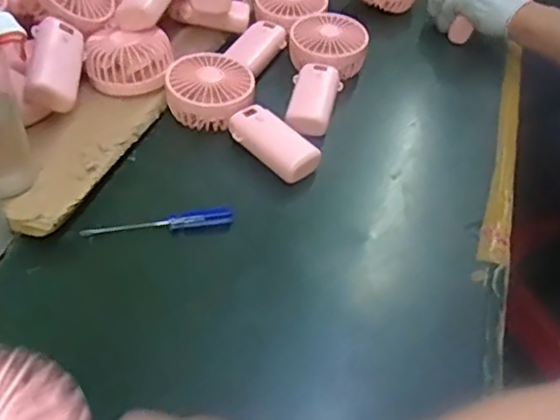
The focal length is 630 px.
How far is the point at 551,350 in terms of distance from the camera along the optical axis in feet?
3.674

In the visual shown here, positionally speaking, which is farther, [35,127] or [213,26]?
[213,26]

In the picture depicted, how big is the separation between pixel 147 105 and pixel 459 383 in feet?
1.290

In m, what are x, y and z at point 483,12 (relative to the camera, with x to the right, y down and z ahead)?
(0.239, -0.231, 0.732)

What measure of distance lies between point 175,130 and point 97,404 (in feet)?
0.916

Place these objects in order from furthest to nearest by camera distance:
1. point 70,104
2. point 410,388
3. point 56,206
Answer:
1. point 70,104
2. point 56,206
3. point 410,388

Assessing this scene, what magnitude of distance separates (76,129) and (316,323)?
0.292 m

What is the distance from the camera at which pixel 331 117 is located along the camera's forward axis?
2.128 feet

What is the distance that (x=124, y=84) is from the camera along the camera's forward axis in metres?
0.623

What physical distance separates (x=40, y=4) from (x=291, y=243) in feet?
1.087

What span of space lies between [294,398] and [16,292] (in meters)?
0.227

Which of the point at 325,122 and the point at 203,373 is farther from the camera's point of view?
the point at 325,122

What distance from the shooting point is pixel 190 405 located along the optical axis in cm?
46.4

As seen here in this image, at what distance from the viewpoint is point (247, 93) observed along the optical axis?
2.039ft

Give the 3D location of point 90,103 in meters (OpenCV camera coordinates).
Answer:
(-0.185, -0.104, 0.622)

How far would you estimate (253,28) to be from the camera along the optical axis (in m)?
0.727

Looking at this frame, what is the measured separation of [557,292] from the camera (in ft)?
3.798

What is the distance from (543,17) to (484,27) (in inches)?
2.60

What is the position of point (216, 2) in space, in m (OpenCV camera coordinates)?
(-0.069, -0.225, 0.687)

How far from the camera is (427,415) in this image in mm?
441

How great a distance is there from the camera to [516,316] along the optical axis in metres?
1.140

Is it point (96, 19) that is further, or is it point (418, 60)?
point (418, 60)

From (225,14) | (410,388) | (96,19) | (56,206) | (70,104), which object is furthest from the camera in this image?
(225,14)
